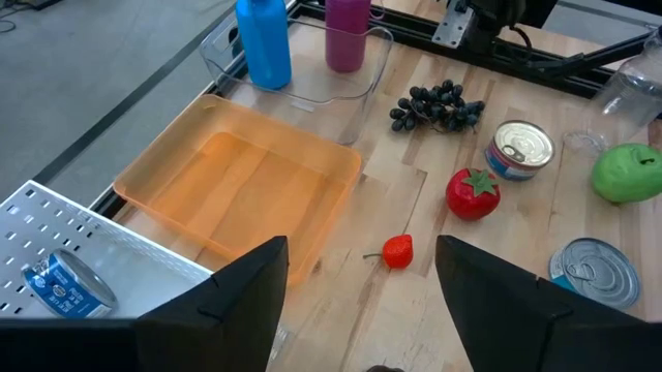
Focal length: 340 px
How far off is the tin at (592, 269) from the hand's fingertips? 41.3cm
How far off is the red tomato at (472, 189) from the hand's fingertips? 34.3cm
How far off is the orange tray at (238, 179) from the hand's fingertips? 40.1cm
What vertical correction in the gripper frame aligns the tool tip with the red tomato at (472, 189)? 8.6cm down
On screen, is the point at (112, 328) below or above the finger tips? below
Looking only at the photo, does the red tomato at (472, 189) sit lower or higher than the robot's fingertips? higher
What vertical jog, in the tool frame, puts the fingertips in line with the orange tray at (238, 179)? 9.6cm down
